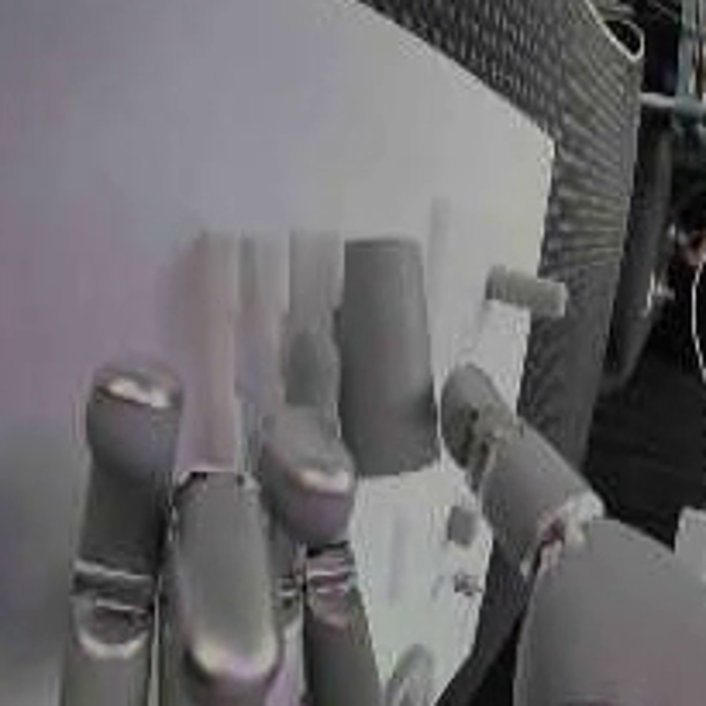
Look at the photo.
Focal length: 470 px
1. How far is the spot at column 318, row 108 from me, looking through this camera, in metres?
0.144 m
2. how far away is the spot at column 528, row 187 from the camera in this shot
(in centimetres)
28.3 cm
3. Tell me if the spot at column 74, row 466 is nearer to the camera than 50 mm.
no
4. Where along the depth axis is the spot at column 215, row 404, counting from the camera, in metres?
0.131 m
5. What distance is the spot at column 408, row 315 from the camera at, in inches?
5.6 in
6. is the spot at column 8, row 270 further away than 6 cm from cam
yes
